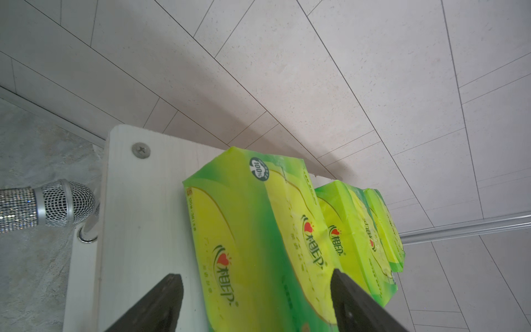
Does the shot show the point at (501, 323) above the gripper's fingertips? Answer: No.
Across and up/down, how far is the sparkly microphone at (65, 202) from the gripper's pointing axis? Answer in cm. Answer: Left by 21.1 centimetres; down by 3.0 centimetres.
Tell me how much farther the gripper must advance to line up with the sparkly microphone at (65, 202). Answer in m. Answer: 0.104 metres.
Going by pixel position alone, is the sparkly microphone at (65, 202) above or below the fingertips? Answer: Above.
